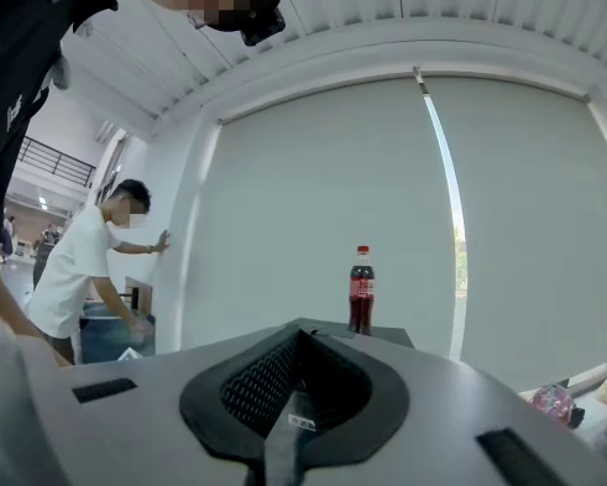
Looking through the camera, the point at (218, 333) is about 108.1 cm away.
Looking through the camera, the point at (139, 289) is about 112.3 cm away.
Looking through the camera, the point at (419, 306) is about 72.6 cm away.
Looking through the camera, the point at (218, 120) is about 147.8 cm away.
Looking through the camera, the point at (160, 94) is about 136.2 cm away.
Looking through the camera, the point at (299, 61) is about 100.5 cm away.
